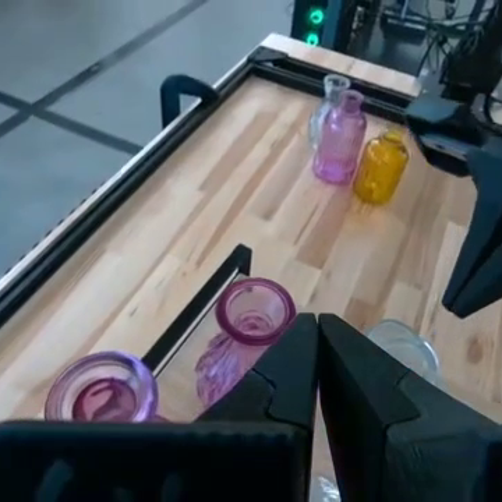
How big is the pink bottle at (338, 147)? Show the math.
Actual size ~ 12.9 cm
Opposite edges: (331, 181), (352, 91)
Apparent size = sqrt((352 - 331)**2 + (181 - 91)**2) = 92 px
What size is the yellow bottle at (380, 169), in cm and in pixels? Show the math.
Actual size ~ 10.7 cm
Opposite edges: (368, 204), (395, 131)
Apparent size = sqrt((395 - 368)**2 + (204 - 131)**2) = 78 px
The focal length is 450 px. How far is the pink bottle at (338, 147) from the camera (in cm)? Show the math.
Depth = focal length * actual size / apparent size = 450 * 12.9 / 92 = 63.1 cm
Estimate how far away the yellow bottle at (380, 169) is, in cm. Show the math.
Depth = focal length * actual size / apparent size = 450 * 10.7 / 78 = 61.7 cm
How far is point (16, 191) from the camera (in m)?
1.759
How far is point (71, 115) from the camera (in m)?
2.115
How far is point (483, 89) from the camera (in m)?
0.714
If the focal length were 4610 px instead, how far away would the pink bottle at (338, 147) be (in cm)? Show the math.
Depth = focal length * actual size / apparent size = 4610 * 12.9 / 92 = 646.4 cm
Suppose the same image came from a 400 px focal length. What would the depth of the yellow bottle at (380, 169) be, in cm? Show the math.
Depth = focal length * actual size / apparent size = 400 * 10.7 / 78 = 54.9 cm
